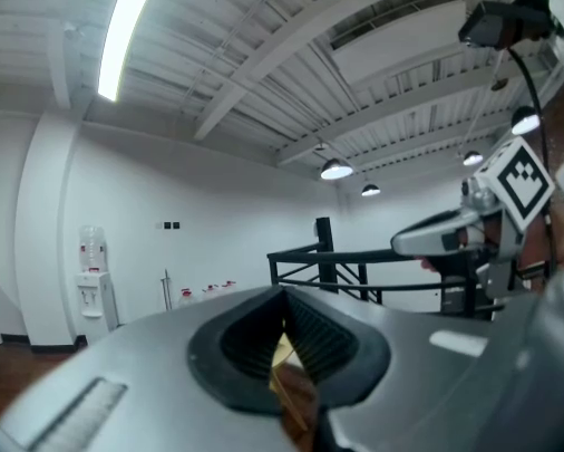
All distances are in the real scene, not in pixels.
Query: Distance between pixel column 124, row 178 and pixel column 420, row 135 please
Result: Roughly 18.8 feet.
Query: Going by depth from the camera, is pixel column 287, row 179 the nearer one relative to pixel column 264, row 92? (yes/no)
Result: No.
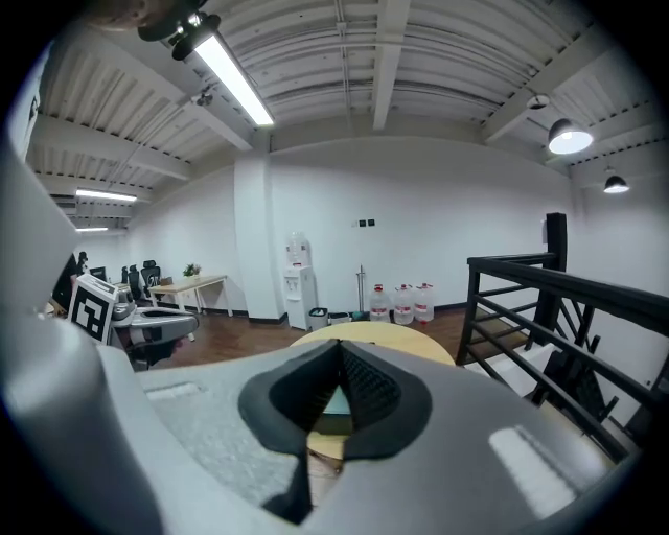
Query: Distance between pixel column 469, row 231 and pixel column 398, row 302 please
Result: Roughly 4.9 feet.
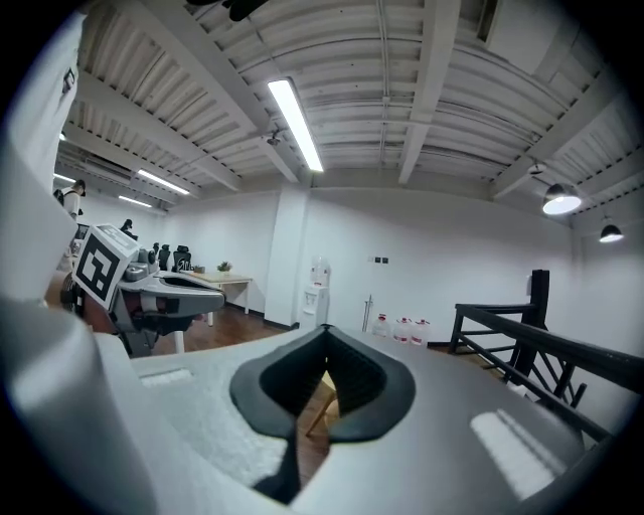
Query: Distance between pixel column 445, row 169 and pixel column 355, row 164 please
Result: Roughly 5.0 feet.
